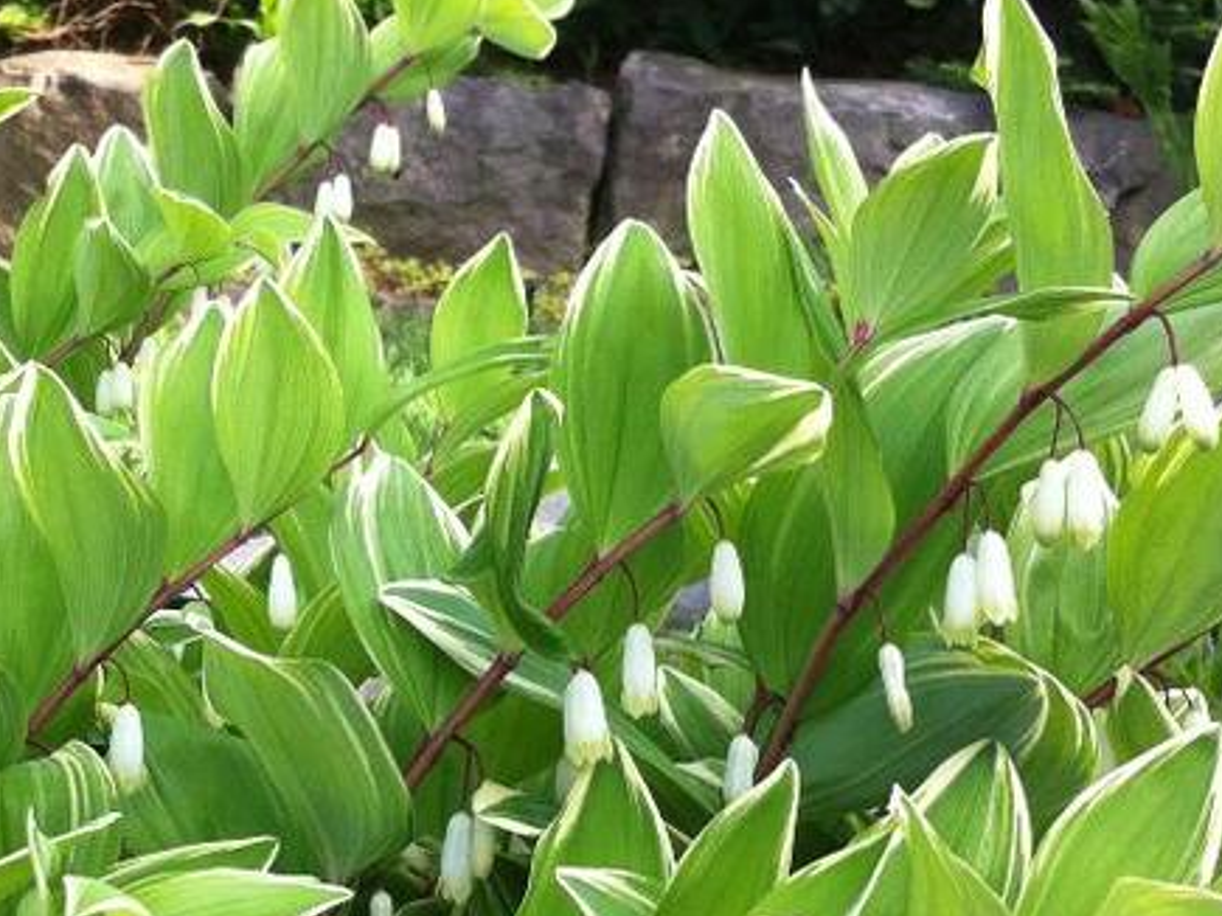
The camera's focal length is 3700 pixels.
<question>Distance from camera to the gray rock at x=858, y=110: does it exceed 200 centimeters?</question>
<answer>yes</answer>
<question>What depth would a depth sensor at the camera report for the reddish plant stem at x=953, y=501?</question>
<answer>112.0 centimeters</answer>
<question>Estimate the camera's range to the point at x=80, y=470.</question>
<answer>109.1 centimeters</answer>
